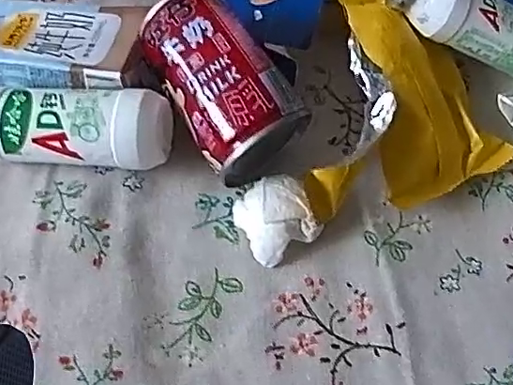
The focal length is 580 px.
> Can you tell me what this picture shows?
A red drink can, white bottles, a yellow wrapper with a silvery inside, a crumpled white wad and other packaging lie on a flower-patterned cloth.
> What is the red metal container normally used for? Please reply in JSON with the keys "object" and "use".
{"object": "red can", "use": "holding a drink"}
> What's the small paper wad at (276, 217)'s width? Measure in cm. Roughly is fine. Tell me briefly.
Around 3 cm, I'd say.
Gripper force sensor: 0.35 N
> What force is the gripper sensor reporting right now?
The gripper force sensor reads 0.35 N.
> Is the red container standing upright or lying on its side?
Lying on its side
